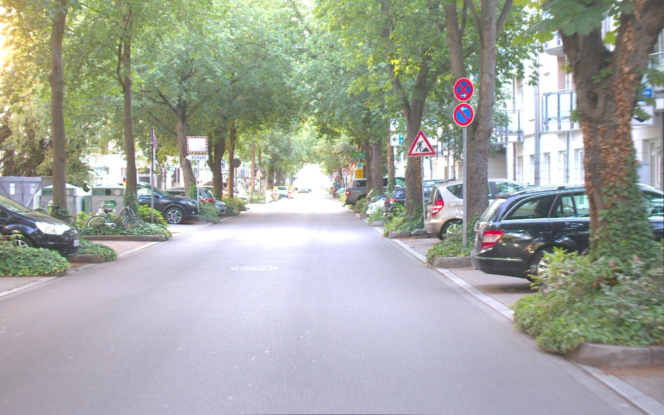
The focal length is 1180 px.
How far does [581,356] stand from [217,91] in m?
40.9

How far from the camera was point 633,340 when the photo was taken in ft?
31.4

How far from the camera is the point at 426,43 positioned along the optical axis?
95.4 feet

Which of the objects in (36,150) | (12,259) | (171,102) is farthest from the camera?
(36,150)

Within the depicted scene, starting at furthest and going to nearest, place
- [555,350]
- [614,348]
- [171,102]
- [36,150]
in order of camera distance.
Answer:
[36,150] > [171,102] > [555,350] > [614,348]

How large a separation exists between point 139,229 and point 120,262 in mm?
9528

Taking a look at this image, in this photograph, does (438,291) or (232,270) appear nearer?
(438,291)

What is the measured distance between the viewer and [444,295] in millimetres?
16461

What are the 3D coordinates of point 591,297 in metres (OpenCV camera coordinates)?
(2.46, 0.87, 11.12)

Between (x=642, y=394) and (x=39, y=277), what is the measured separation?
13587mm

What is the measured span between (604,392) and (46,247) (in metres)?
14.7

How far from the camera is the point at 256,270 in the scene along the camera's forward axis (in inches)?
833

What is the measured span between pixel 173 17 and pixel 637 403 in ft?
87.1

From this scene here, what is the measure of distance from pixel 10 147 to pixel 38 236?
4475 cm

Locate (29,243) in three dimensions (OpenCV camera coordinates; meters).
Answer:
(-5.21, 0.69, 20.55)

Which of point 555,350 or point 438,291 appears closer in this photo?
point 555,350

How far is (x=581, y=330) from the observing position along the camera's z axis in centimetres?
1021

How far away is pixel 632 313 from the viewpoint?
9.96 meters

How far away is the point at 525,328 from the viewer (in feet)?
39.9

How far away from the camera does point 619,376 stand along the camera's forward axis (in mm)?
9300

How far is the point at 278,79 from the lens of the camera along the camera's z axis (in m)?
50.4

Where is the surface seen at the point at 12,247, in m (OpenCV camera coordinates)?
(-5.40, 0.75, 20.19)
